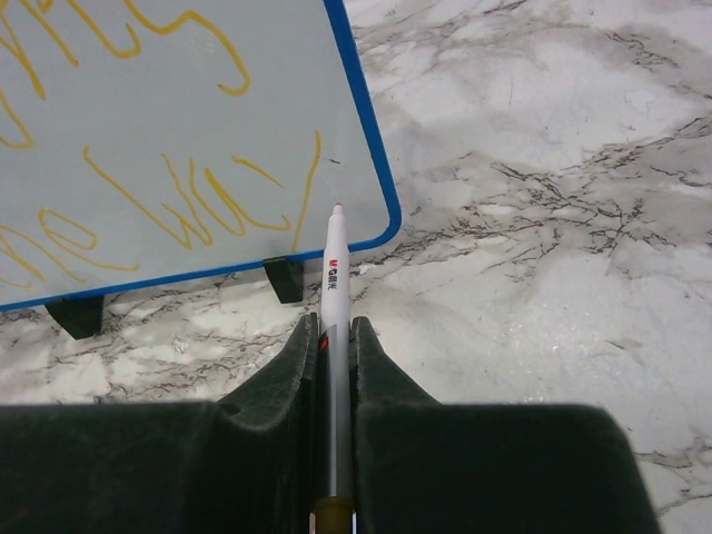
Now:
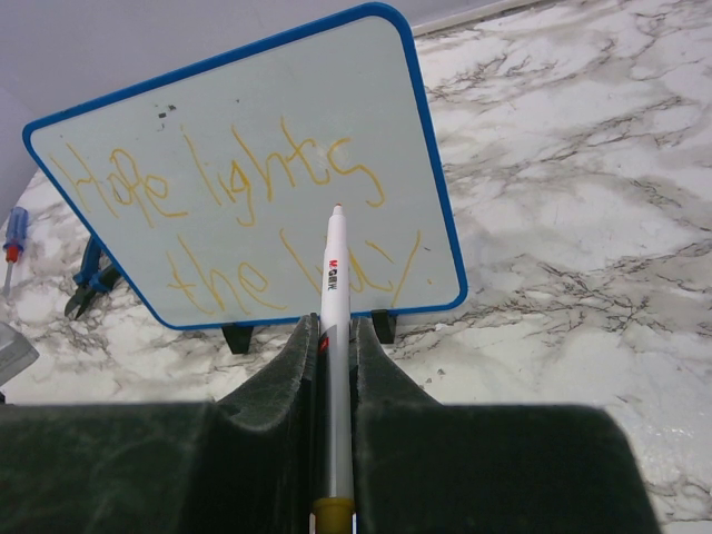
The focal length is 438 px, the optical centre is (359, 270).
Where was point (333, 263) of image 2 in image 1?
moved
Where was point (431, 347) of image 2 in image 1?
[356, 299]
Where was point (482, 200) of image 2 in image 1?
[407, 78]
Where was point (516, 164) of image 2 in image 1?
[450, 20]
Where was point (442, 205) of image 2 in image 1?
[351, 81]
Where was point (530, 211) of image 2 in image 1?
[474, 89]
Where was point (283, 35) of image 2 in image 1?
out of view
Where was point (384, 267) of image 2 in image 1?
[271, 195]
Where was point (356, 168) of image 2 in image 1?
[183, 18]
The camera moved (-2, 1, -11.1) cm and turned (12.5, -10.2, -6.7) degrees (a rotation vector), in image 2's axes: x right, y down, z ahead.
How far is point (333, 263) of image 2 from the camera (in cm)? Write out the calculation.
Same point in image 1: it moved, so can't triangulate
Estimated depth ≈ 16.0 cm
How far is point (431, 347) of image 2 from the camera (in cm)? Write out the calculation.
Same point in image 1: (356, 299)
Lens distortion: small
Without the rotation = (356, 299) rotated by (-12.5, 10.2, 6.7) degrees = (427, 403)
Parallax in y = 403 - 347 = 56 px
Pixels from centre = 403 - 270 = 133 px
Depth = (focal length * move down - pixels from centre * move ahead) / parallax = (438 * 1 - 133 * (-11.1)) / 56 = (438 - (-1476.3)) / 56 = 1914.3 / 56 = 34.2 cm
